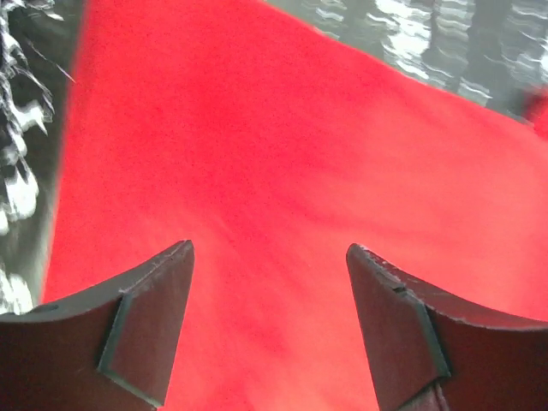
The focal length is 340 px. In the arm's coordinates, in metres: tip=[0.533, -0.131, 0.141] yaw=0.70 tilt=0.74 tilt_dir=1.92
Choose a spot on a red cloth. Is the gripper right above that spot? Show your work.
Red cloth: pixel (231, 130)
Spot straight below the gripper: (225, 204)
Gap right in the picture ≈ 0.005 m
Gap up in the picture ≈ 0.059 m
Picture right, in the arm's axes = (cos(yaw), sin(yaw)) = (cos(0.70), sin(0.70)) = (0.765, 0.644)
Picture up, in the arm's axes = (-sin(yaw), cos(yaw)) = (-0.644, 0.765)
Move = gap right × picture right + gap up × picture up = 0.005 × (0.765, 0.644) + 0.059 × (-0.644, 0.765) = (-0.034, 0.048) m
Target = tip + move = (0.533, -0.131) + (-0.034, 0.048) = (0.499, -0.083) m
Distance to move = √((-0.034)² + 0.048²) = 0.059 m
Lined up (within 0.02 m)? 0.059 ≥ 0.02, so no
